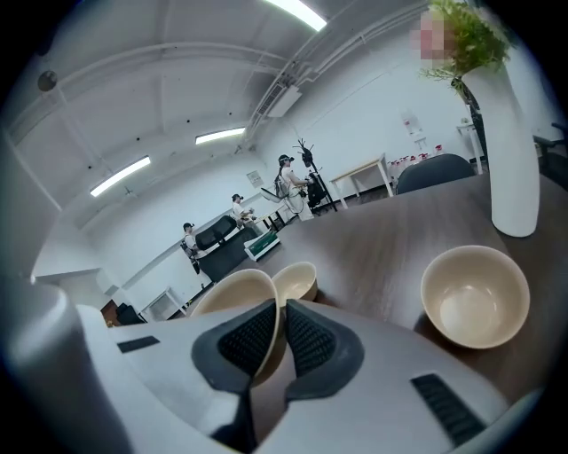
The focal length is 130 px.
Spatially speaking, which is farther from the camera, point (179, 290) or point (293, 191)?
point (179, 290)

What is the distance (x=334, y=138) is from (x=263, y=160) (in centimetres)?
262.3

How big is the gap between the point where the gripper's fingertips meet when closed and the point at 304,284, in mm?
182

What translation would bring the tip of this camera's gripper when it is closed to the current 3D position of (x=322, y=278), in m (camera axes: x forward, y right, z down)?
(0.168, 0.091, 0.046)

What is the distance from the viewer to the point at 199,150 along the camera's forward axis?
2772mm

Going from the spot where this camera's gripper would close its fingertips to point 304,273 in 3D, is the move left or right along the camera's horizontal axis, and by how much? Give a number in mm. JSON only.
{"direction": "right", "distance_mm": 53}

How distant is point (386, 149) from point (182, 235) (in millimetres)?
4851

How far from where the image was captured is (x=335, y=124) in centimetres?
233.8

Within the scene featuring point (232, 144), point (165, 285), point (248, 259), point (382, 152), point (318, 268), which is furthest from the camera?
point (232, 144)

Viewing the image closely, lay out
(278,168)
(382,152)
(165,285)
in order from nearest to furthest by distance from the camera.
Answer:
1. (382,152)
2. (165,285)
3. (278,168)

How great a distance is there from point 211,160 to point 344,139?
11.646ft

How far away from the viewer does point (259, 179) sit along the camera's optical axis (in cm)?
422.1

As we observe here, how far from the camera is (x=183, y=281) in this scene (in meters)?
2.749

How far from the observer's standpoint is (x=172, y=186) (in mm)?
2732

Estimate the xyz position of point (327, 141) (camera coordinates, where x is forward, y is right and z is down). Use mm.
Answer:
(2686, 1037, -2139)

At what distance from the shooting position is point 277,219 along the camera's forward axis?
4111 mm

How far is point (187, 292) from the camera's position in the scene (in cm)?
277.2

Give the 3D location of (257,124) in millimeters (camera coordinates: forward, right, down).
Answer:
(2912, -667, -2838)

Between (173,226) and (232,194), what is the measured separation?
178.3cm

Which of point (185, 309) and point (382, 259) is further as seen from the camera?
point (185, 309)

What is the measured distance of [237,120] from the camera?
2654mm

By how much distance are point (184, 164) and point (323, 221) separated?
3.785 meters

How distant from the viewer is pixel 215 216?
10.982ft

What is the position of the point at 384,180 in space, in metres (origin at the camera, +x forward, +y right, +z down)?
(1.690, 1.549, -0.806)

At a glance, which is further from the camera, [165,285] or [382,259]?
[165,285]

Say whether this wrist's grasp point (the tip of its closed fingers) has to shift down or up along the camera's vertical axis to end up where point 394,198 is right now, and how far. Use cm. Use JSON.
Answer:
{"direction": "up", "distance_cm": 17.4}

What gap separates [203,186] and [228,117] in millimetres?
1863
